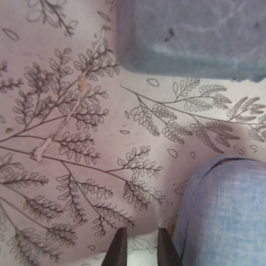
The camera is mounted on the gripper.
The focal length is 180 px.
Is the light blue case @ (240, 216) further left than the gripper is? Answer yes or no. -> No.
